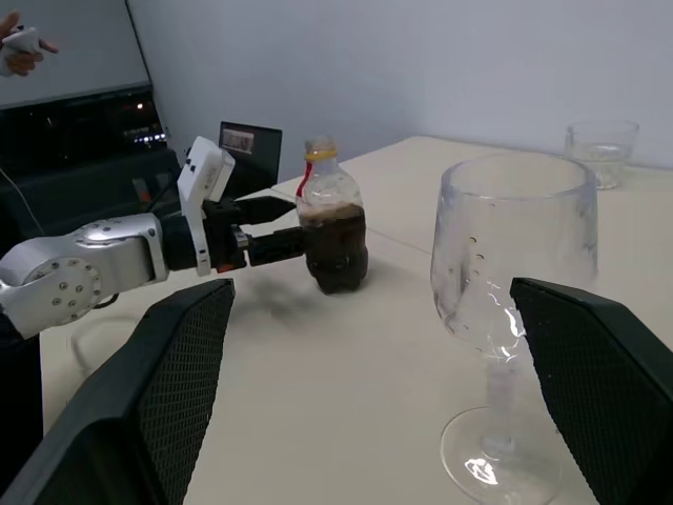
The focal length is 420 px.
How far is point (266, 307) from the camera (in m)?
0.415
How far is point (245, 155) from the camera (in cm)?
97.1
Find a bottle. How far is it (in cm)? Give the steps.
Location: (330, 209)
Edge pixels: (317, 138), (344, 289)
Span in pixels = √((344 - 317)² + (289 - 138)²) = 153 px
Actual span ≈ 14.7 cm
Depth = focal length · actual span / span in pixels = 420 · 14.7 / 153 = 40.4 cm
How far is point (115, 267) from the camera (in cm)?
33.1
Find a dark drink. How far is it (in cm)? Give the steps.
Location: (338, 257)
Edge pixels: (306, 251), (365, 245)
Span in pixels = √((365 - 306)² + (251 - 245)²) = 59 px
Actual span ≈ 5.7 cm
Depth = focal length · actual span / span in pixels = 420 · 5.7 / 59 = 40.6 cm
